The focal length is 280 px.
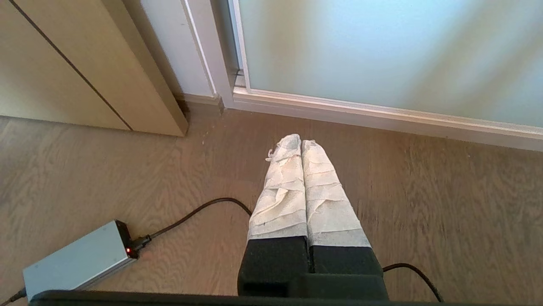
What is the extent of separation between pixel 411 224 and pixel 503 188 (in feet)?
0.944

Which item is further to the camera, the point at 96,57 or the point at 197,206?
the point at 197,206

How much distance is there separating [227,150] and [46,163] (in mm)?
520

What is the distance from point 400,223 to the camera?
2.319ft

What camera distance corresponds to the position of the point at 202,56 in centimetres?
65.6

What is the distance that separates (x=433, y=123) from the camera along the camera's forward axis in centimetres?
76.7

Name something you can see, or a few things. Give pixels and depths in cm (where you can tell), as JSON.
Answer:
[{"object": "black cable", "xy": [196, 211]}, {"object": "grey power brick", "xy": [81, 259], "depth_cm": 62.4}]

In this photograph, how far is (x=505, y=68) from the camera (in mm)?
577

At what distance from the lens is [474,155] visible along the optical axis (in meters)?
0.782

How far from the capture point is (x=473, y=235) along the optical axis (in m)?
0.693

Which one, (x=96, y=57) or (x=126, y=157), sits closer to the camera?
(x=96, y=57)

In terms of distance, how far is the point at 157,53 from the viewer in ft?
2.156

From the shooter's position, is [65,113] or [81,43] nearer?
[81,43]

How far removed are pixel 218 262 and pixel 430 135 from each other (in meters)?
0.695

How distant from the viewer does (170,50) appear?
641 millimetres

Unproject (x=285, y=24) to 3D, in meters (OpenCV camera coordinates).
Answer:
(0.027, -0.276, 0.568)

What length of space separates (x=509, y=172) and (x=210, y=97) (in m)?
0.867

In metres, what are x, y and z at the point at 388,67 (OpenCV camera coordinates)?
(0.265, -0.206, 0.627)
